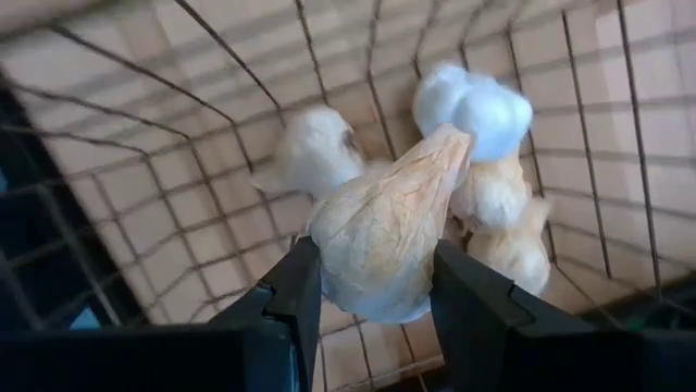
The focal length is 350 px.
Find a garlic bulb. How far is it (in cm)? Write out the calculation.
Location: (380, 235)
Endpoints: (323, 199), (442, 231)
Apparent size = √((442 − 323)² + (231 − 199)²) = 123 px
Real size ≈ 3.5 cm
Depth = focal length × real size ÷ apparent size = 350 × 3.5 ÷ 123 = 10.0 cm
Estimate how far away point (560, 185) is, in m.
0.217
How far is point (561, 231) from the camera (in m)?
0.224
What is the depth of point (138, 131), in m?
0.199
